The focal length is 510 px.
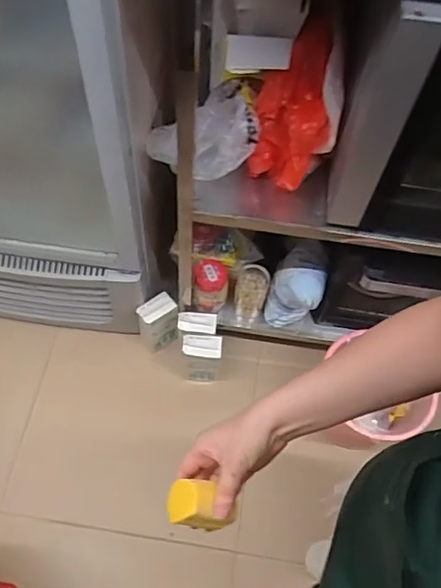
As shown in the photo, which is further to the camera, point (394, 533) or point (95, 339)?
point (95, 339)

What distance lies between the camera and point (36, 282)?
4.419 ft

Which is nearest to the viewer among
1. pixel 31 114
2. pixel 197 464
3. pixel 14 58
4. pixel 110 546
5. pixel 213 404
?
pixel 197 464

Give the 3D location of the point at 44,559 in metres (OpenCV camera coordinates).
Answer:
(-0.439, 0.661, 1.284)

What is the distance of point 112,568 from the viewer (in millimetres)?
1302

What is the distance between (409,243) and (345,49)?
40.2cm

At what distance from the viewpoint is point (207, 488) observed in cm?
50.2

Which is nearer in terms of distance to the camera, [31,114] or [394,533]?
[394,533]

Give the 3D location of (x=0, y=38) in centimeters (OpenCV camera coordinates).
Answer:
(-36.3, -42.2, 83.4)

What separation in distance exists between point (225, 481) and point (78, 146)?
75.7 cm

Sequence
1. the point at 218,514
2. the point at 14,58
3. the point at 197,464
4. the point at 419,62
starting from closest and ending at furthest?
the point at 218,514 < the point at 197,464 < the point at 419,62 < the point at 14,58

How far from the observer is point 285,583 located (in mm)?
1305

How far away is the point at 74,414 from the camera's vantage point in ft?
4.606

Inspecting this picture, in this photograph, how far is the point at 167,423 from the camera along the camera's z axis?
4.797ft

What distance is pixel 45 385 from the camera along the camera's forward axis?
139.9 centimetres

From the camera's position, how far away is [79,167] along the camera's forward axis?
106.1 cm

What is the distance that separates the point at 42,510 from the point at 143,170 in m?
0.892

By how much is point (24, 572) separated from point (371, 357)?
1.168 m

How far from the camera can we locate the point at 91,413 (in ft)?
4.658

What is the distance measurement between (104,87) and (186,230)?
354 millimetres

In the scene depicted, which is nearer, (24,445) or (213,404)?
(24,445)

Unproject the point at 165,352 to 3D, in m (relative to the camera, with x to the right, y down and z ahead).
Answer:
(-0.165, 0.173, 1.529)

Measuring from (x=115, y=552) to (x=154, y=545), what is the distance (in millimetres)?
101
